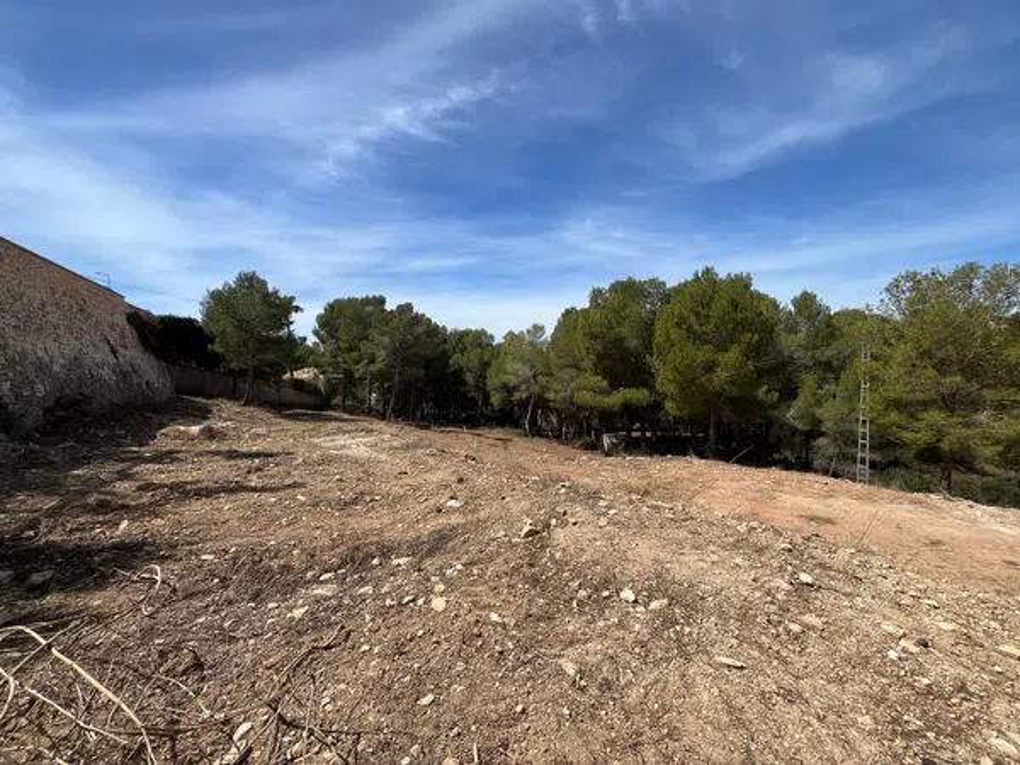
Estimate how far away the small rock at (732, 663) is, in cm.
340.2
